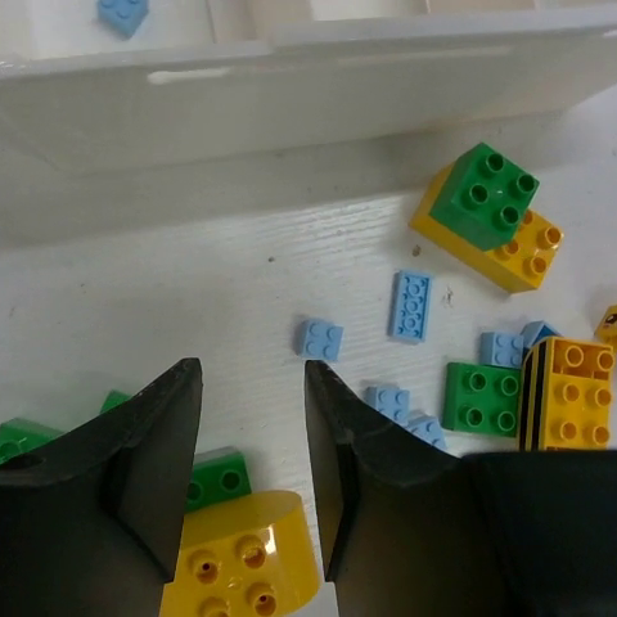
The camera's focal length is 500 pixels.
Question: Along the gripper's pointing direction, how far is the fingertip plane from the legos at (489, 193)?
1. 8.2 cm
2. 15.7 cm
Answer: 1. 8.2 cm

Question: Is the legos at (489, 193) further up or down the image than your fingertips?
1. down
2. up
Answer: 2. up

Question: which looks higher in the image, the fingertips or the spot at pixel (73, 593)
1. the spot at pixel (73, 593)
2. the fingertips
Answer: 2. the fingertips

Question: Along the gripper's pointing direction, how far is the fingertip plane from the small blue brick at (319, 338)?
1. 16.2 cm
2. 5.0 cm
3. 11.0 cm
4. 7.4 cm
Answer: 2. 5.0 cm

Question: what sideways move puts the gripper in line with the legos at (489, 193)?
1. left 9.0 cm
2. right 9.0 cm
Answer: 2. right 9.0 cm

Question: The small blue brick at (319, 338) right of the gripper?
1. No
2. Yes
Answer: 2. Yes

